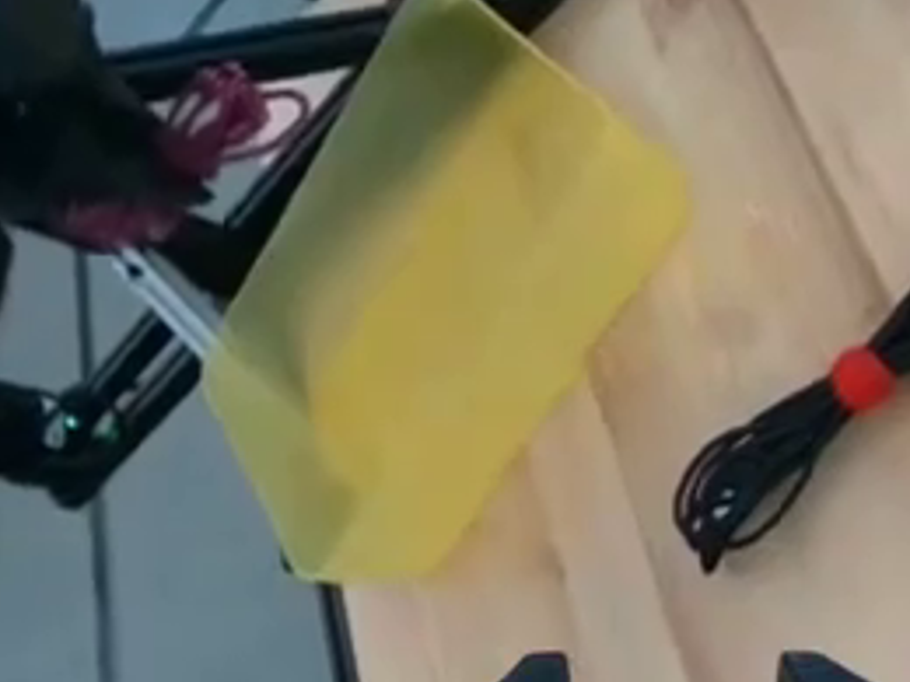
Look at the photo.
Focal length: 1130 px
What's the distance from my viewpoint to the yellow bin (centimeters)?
59.1
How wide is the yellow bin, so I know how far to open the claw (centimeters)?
26.3
